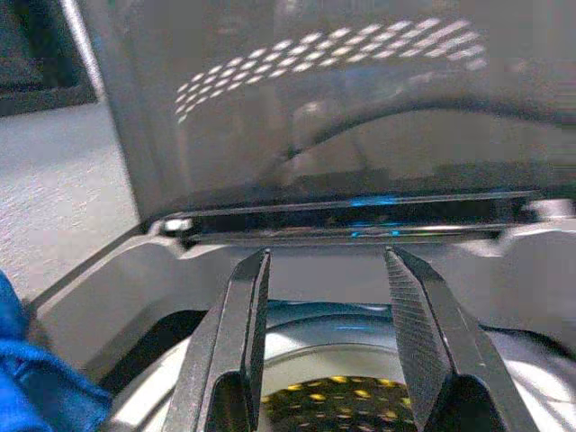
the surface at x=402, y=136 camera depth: 28.7 cm
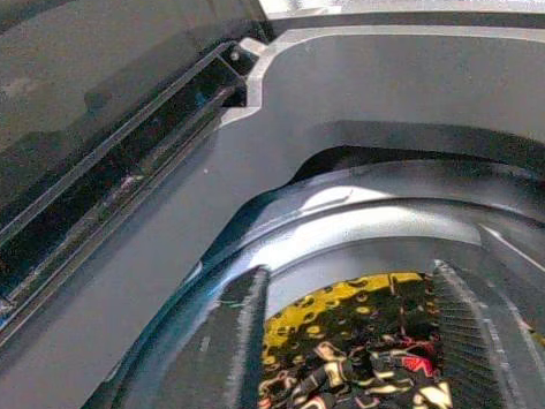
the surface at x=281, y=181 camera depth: 36.5 cm
